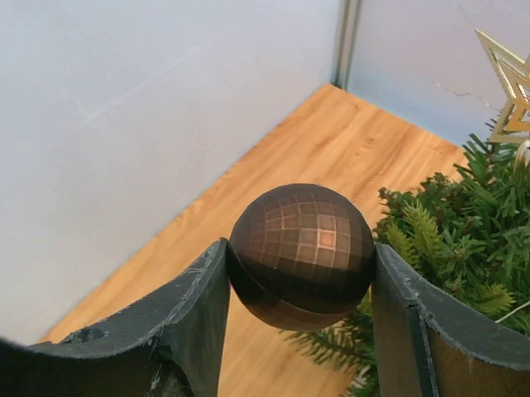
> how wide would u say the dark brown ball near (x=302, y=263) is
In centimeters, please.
4.3 centimeters.
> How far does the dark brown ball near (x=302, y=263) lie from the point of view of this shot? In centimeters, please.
12.4 centimeters.
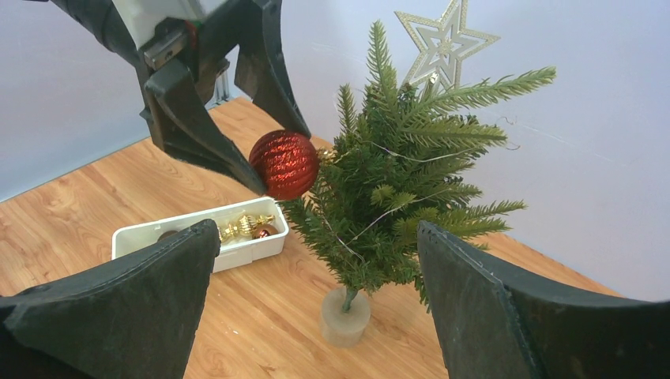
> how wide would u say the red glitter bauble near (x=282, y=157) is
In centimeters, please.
4.8 centimeters.
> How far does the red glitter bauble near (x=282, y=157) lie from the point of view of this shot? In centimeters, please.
25.6 centimeters.
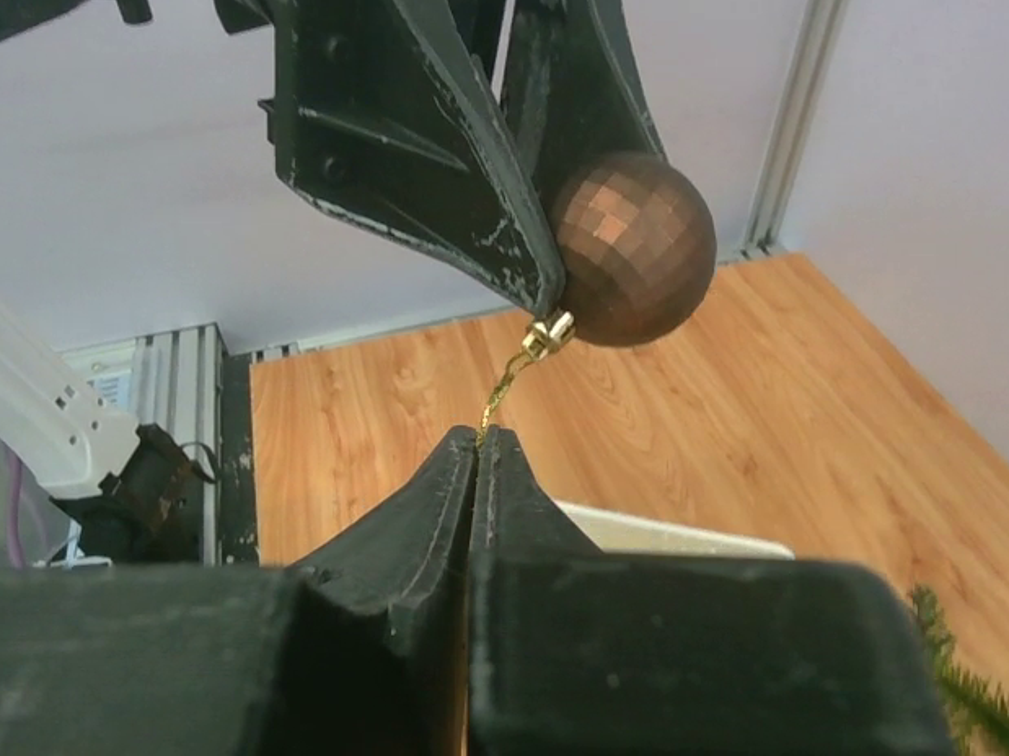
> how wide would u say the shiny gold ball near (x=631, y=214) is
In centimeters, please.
3.5 centimeters.
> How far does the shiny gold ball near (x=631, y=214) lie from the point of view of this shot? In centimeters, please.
15.4 centimeters.
